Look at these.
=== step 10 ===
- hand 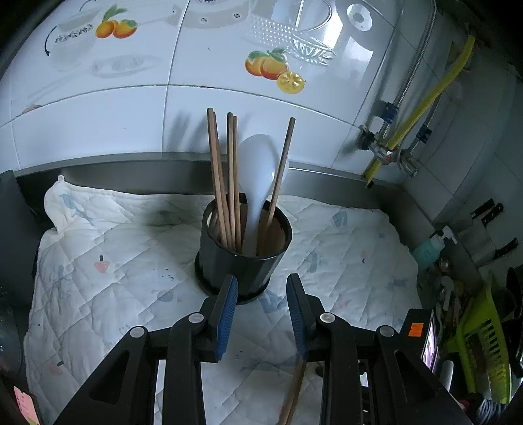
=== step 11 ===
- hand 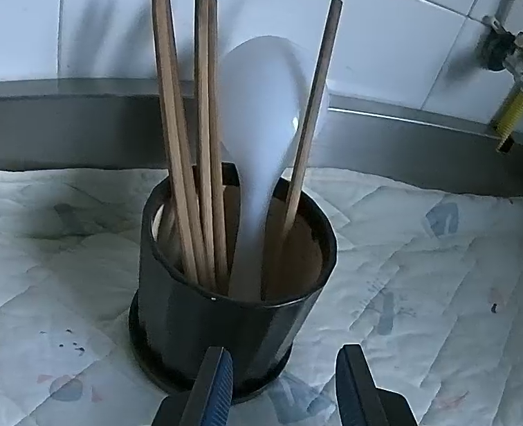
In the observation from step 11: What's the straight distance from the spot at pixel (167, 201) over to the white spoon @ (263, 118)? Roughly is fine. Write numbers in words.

seventy-three millimetres

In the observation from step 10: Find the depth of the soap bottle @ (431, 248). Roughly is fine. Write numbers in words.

three hundred eighty-six millimetres

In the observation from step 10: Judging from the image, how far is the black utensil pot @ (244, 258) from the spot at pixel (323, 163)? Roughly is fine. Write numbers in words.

two hundred ninety-three millimetres

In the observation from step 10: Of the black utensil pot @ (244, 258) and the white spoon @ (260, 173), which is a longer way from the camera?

the white spoon

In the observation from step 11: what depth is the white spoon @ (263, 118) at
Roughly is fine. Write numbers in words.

two hundred forty-seven millimetres

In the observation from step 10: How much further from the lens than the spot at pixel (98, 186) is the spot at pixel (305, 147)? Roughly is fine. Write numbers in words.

one hundred eleven millimetres

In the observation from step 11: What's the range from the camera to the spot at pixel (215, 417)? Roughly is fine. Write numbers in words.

ninety-six millimetres

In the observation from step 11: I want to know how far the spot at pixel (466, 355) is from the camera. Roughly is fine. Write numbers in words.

three hundred thirty millimetres

